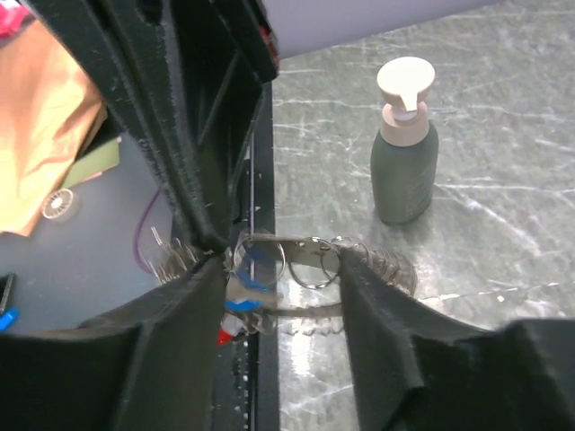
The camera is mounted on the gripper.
Question: How far the fingers are from the soap dispenser near <406, 145>?
Answer: 0.242 m

